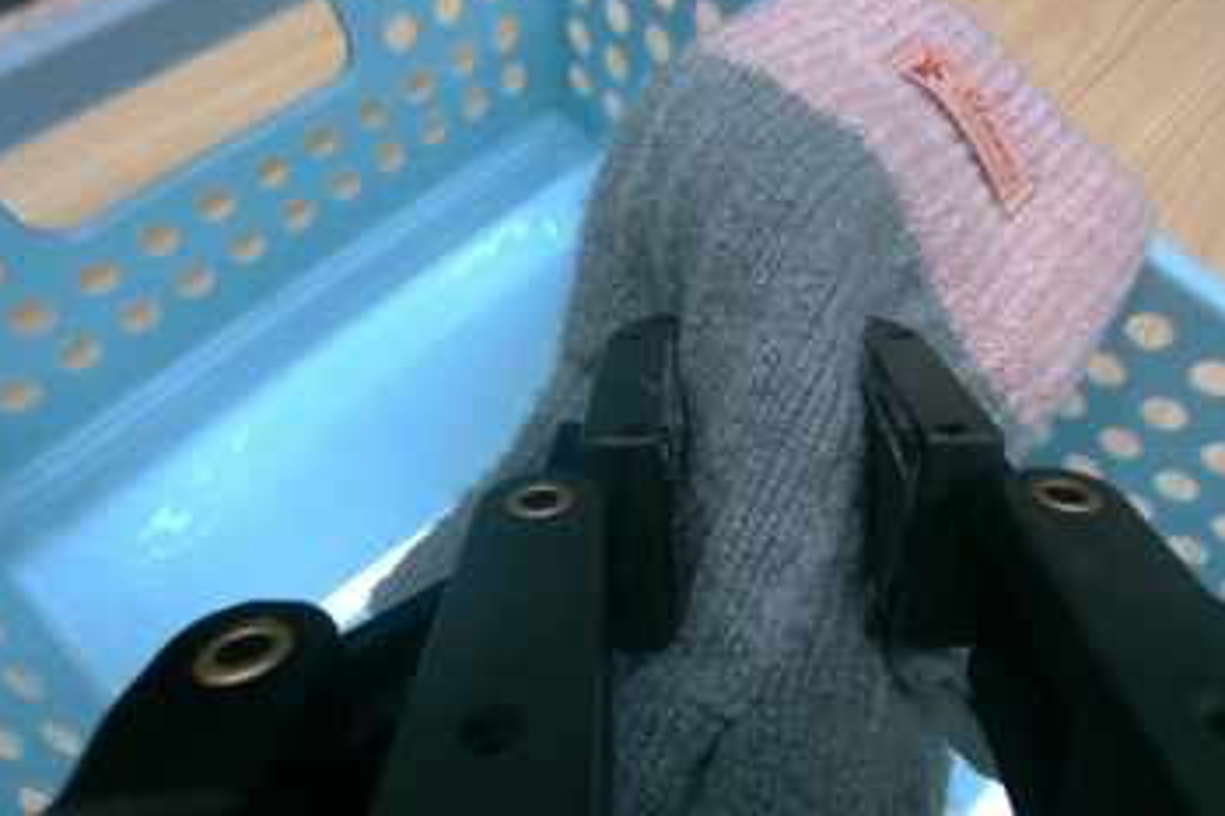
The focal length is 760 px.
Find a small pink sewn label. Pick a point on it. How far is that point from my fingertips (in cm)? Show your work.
Where the fingertips would meet: pixel (744, 363), depth ≈ 10.8 cm
Small pink sewn label: pixel (967, 124), depth ≈ 11.5 cm
Ahead = object depth - fingertip depth = 11.5 - 10.8 = 0.7 cm
Right of the fingertips ≈ 3.4 cm
Down from the fingertips ≈ -3.6 cm
Distance = √(ahead² + right² + down²) = √(0.7² + 3.4² + (-3.6)²) = 5.0 cm
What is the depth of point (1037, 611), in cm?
6.4
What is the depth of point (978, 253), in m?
0.112
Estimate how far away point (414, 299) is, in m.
0.215
